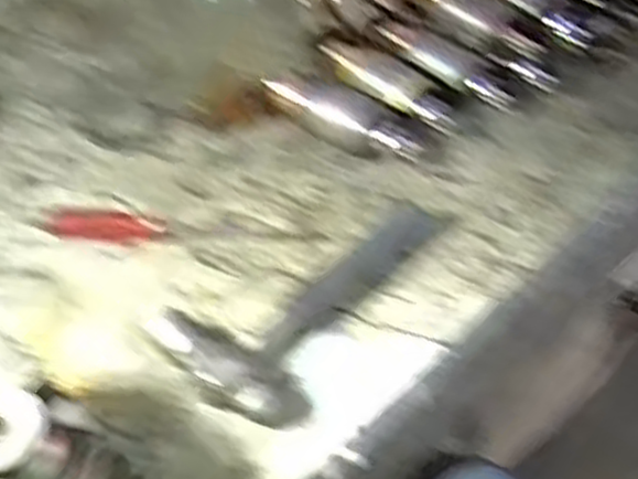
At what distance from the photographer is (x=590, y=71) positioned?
2.968 feet

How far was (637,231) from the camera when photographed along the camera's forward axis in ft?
2.774

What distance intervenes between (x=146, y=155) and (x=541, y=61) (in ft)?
1.335

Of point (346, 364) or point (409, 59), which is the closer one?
point (346, 364)

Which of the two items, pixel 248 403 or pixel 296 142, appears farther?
pixel 296 142

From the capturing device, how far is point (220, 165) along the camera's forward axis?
0.780 m

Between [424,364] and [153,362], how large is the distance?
198 mm

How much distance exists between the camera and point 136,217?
706 mm

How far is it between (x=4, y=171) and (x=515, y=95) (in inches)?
18.98

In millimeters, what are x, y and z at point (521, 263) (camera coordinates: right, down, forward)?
(169, 20, 732)

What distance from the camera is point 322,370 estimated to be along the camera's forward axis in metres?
0.625

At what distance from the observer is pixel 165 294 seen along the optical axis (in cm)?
67.4

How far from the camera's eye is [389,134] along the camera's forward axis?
2.576ft

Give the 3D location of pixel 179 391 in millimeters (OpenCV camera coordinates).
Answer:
(-97, 105, 600)

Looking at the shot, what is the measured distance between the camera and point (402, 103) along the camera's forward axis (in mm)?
810

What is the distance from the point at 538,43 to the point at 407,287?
297mm

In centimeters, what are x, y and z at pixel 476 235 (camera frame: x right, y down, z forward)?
(13.5, -0.3, 75.0)

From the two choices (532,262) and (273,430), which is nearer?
(273,430)

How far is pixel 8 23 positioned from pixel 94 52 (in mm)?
104

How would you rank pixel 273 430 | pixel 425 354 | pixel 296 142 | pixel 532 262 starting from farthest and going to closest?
pixel 296 142, pixel 532 262, pixel 425 354, pixel 273 430

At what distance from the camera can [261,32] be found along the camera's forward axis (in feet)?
2.967

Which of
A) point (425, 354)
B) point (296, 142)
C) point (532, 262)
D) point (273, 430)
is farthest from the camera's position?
point (296, 142)

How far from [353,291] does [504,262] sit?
13.9 centimetres
